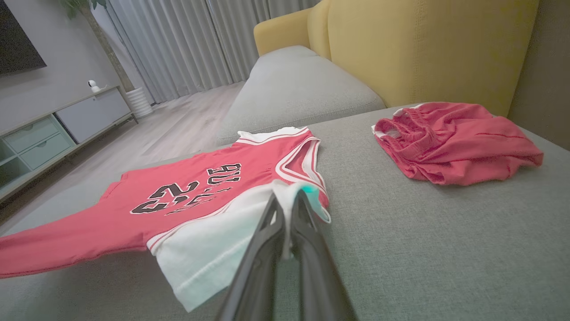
Input: Find the real distance, not the image one, between the point at (147,27) and the point at (146,22). Measure in cm.
Output: about 5.6 centimeters
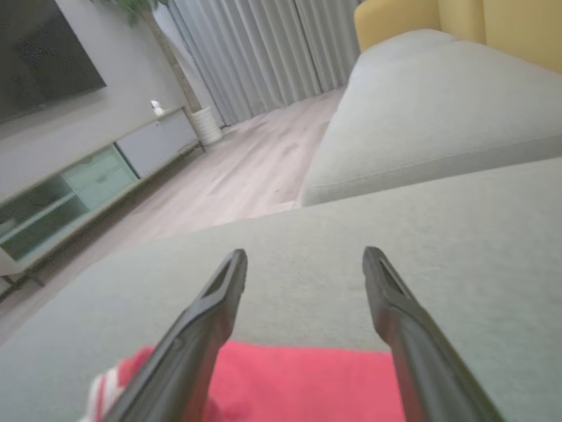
Input: Find the real distance, not the image one, between the point at (524,272) and the point at (472,133). Measure in cm.
Output: about 35.8 centimeters
